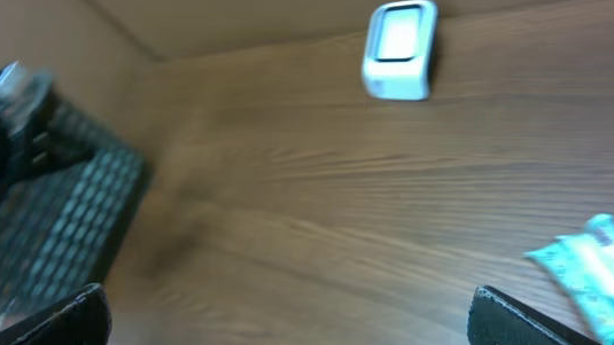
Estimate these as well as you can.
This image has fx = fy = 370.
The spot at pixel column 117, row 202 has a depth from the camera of 72.6cm.
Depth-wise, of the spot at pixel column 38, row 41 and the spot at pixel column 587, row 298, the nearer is the spot at pixel column 587, row 298.
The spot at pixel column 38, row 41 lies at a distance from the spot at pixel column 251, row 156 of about 65.5cm.
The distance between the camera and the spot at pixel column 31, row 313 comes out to 60.7cm.
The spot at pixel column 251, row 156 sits 68.2cm from the camera.
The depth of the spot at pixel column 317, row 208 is 56.6cm.
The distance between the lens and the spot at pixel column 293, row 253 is 55.0cm.
